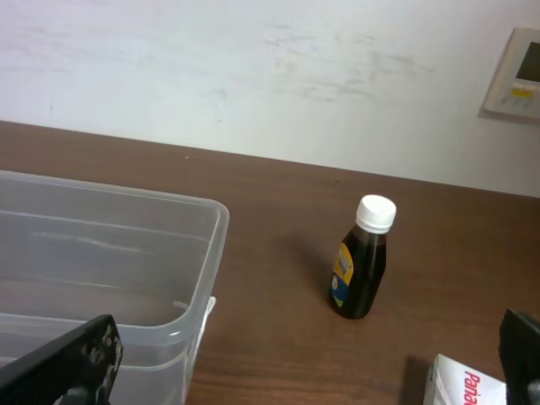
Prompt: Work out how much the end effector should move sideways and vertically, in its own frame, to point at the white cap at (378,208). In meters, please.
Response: Right 0.065 meters; down 0.057 meters

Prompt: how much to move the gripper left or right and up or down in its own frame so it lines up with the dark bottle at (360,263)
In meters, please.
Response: Right 0.053 meters; down 0.106 meters

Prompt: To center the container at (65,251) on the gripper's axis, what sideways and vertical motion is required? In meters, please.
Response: Left 0.189 meters; down 0.089 meters

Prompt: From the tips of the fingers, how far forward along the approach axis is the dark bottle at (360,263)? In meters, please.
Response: Approx. 0.188 meters

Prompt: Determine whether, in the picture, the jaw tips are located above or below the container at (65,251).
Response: Below

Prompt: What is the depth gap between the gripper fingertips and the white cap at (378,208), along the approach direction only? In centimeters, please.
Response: Approx. 19.4 centimeters

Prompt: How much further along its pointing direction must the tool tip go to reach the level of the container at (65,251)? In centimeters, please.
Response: Approx. 17.9 centimeters

